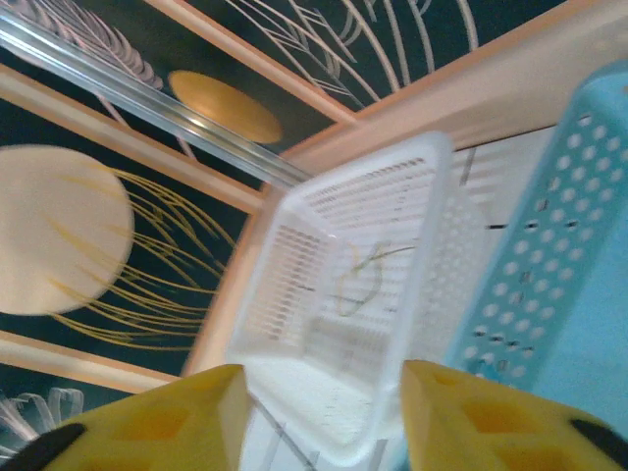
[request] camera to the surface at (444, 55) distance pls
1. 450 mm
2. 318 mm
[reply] 2. 318 mm
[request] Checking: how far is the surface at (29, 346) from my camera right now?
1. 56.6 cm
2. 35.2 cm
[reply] 1. 56.6 cm
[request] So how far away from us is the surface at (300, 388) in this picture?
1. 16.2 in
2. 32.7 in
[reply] 1. 16.2 in
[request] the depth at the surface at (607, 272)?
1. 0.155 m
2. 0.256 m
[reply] 2. 0.256 m
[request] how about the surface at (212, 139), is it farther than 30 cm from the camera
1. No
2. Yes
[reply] 2. Yes
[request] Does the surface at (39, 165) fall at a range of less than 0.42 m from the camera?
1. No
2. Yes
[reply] 1. No
